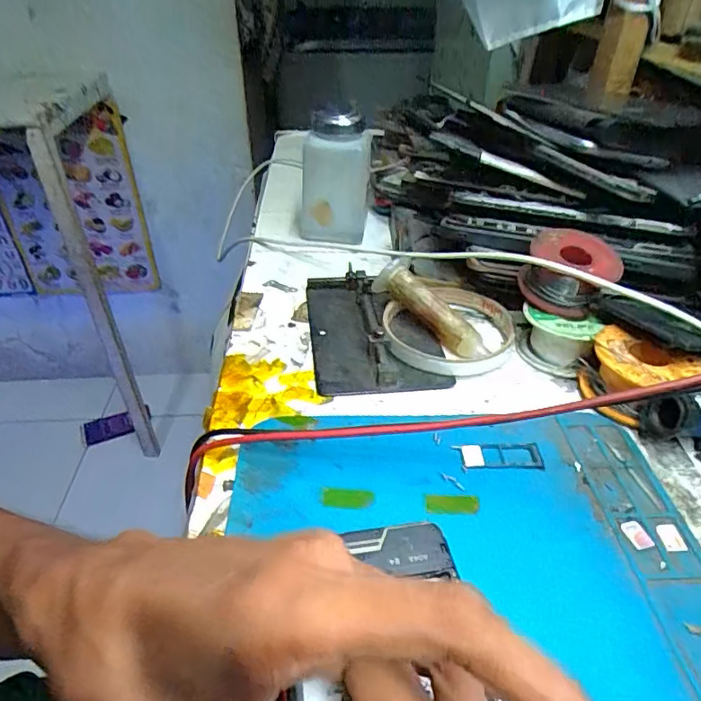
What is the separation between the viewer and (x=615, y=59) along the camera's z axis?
403 mm

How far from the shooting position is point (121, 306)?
163.5 cm

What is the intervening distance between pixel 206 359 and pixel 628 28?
145.8 cm

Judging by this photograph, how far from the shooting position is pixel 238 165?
1423 mm

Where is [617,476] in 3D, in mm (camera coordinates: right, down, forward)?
(126, 60, 246)

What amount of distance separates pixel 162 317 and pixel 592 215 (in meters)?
1.500

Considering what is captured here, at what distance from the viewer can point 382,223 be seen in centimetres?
49.6

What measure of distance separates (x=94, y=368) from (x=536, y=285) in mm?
1643

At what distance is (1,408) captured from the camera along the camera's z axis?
1662 mm

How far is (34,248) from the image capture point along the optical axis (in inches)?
57.47

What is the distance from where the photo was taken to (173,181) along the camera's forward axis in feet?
4.805

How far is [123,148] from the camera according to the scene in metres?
1.338

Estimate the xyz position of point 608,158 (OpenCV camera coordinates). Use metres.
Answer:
(0.167, -0.124, 0.337)

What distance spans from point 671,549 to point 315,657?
0.594 feet

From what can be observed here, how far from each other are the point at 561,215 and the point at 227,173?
1265mm

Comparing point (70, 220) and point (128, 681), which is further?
point (70, 220)

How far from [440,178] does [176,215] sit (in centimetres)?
123.4

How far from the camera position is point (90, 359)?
5.435ft

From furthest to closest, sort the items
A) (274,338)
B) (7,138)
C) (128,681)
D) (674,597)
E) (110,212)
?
1. (110,212)
2. (7,138)
3. (274,338)
4. (674,597)
5. (128,681)

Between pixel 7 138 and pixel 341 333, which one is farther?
pixel 7 138

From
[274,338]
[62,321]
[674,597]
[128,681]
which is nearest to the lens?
[128,681]

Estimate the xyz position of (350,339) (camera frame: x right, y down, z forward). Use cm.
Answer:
(0.0, -0.7, 32.8)

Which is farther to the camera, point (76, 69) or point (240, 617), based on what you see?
point (76, 69)
